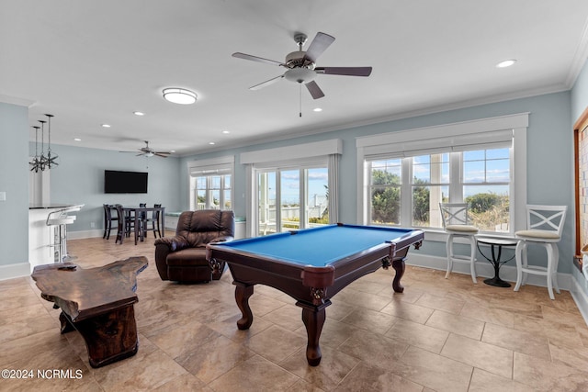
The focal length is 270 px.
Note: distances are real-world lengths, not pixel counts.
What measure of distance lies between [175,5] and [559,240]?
4881 millimetres

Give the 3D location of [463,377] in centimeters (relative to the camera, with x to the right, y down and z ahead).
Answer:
(116, 125, 188)

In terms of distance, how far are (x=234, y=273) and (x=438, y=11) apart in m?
2.76

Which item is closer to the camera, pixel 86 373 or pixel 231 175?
pixel 86 373

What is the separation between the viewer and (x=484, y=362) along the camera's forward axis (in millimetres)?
2055

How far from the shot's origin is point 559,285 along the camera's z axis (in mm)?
3559

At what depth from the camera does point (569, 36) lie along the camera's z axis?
2510 millimetres

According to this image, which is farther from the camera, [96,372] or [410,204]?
[410,204]

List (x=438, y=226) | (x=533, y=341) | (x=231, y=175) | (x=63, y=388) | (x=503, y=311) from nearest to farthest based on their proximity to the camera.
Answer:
(x=63, y=388), (x=533, y=341), (x=503, y=311), (x=438, y=226), (x=231, y=175)

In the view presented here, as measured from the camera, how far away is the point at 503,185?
4.12m

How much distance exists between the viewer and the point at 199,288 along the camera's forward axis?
3.67 m

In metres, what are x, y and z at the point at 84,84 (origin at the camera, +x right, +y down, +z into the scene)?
(-2.73, -1.45, 3.56)

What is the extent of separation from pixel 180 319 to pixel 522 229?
457cm

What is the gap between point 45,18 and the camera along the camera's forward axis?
2.23 m

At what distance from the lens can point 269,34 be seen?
246cm

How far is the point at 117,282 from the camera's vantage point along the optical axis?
7.64 ft

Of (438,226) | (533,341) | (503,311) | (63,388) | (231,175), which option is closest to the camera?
(63,388)

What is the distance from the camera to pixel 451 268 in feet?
13.9

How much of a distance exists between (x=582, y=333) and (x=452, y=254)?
6.28ft

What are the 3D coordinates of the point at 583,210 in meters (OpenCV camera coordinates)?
(3.32, 0.17, 3.13)

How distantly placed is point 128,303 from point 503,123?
5033 mm

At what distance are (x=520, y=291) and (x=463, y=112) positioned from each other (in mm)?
2683

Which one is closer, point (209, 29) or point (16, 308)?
point (209, 29)
